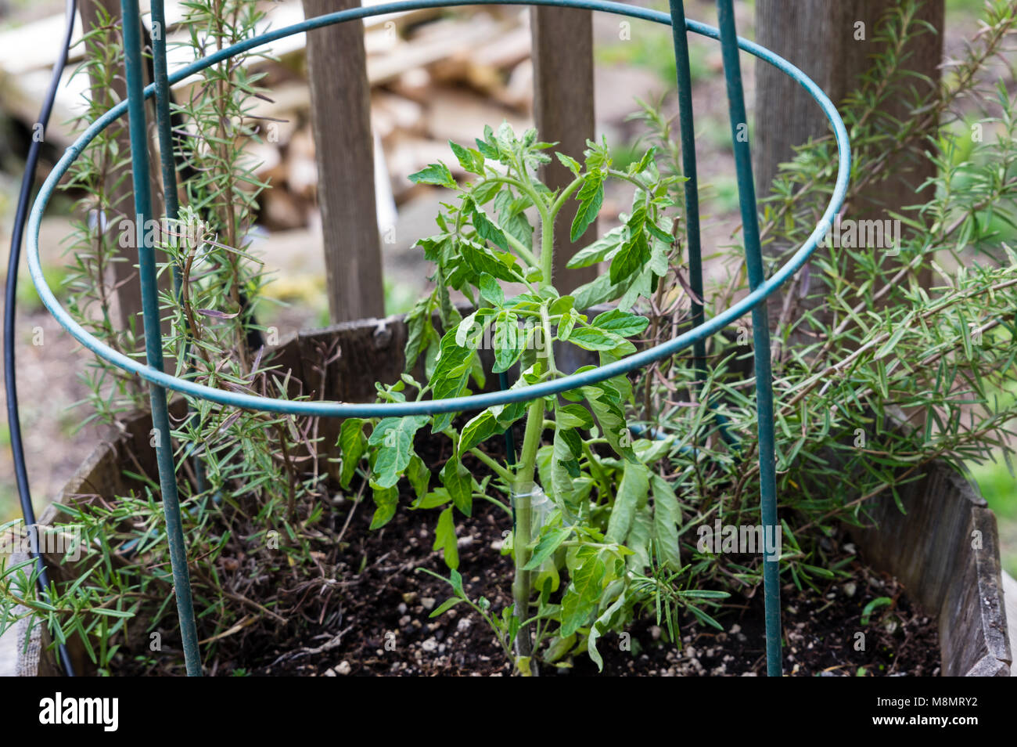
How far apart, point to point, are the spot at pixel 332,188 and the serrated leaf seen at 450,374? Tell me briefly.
Roughly 32.1cm in a straight line.
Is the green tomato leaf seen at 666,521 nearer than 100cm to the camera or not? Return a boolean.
True
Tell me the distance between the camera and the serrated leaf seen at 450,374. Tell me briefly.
Maybe 64.7cm.
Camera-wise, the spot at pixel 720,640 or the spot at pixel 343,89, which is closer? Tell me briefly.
The spot at pixel 720,640 is nearer the lens.
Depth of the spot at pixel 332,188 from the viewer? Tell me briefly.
It's roughly 92.9cm from the lens.
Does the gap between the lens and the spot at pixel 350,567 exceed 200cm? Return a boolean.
False
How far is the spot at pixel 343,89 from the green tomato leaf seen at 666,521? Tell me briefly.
My estimate is 37.1cm.
